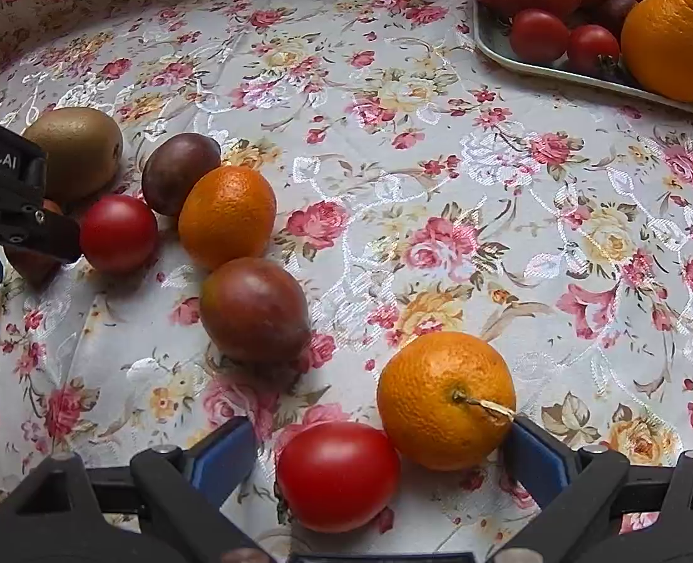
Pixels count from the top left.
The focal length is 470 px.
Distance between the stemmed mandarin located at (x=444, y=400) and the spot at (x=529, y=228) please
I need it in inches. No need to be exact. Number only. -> 4
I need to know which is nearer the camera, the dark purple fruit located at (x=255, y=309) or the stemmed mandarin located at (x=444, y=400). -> stemmed mandarin
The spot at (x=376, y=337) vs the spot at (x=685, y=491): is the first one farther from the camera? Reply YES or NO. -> YES
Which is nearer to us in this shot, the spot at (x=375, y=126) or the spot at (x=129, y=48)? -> spot at (x=375, y=126)
